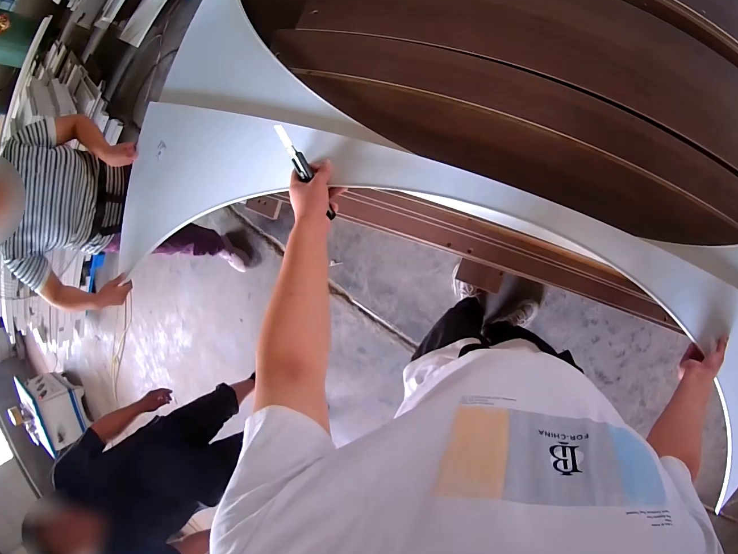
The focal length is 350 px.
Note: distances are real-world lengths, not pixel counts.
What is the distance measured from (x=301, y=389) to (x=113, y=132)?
222.0 cm

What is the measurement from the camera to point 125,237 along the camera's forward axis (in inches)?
33.33

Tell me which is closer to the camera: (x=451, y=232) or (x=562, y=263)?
(x=562, y=263)

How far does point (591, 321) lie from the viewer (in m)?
1.322

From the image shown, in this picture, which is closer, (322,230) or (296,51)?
(322,230)

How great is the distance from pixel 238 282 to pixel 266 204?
92.9cm

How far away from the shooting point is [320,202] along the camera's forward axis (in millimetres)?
578

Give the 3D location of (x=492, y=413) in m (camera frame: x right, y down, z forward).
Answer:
(0.104, 0.121, 0.274)

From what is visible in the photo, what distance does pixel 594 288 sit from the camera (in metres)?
0.585

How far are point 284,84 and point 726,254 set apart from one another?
0.985 metres

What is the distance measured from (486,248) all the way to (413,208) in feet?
0.546

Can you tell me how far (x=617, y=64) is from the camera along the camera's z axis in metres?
0.420

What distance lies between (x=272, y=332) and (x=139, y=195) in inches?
27.15

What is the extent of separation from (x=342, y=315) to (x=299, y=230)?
3.485ft

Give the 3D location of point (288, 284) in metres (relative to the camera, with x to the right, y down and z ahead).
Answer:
(-0.114, 0.011, 0.487)

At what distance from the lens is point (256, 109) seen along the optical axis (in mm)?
642

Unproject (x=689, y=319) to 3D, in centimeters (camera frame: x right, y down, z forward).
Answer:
(61.0, 9.4, 45.7)

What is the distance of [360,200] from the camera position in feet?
2.239

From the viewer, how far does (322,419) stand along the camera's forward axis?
375mm

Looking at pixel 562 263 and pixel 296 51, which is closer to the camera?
pixel 562 263

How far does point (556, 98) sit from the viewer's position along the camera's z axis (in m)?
0.484
